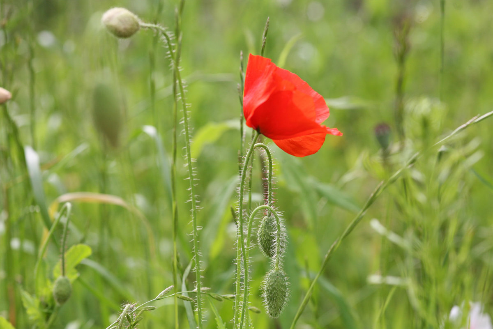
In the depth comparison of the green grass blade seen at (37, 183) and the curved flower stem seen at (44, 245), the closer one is the curved flower stem.
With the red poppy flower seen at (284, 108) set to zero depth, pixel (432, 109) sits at 18.1 centimetres.
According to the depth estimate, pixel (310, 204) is 52.0 centimetres from the camera.
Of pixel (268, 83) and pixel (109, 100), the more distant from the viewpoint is pixel (109, 100).
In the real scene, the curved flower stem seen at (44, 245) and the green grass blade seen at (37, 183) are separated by 7.7 centimetres, point to point.
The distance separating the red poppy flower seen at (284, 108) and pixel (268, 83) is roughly 1.5 centimetres.
